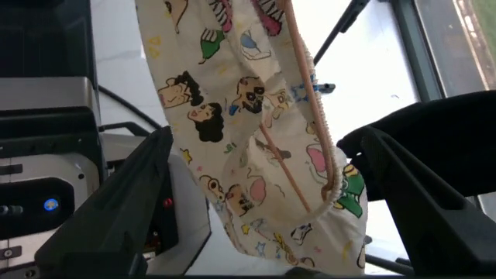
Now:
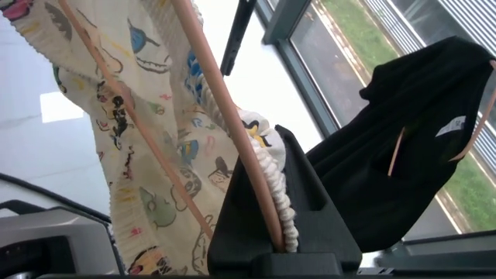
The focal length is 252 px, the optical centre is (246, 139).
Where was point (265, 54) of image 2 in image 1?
[378, 12]
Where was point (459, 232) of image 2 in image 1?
out of view
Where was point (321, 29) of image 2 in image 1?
out of view
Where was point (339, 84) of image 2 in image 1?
[470, 58]
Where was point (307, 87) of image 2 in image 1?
[421, 56]
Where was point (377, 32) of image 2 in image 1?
out of view
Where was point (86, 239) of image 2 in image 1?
[182, 169]
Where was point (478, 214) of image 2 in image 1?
out of view
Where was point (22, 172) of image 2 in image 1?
[134, 99]
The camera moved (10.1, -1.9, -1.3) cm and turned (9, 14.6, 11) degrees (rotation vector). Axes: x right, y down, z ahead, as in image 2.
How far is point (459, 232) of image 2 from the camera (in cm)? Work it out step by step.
Same point in image 1: out of view, so can't triangulate
Depth ≈ 100.2 cm
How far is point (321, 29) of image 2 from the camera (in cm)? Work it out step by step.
Same point in image 1: out of view, so can't triangulate
Depth ≈ 140.3 cm
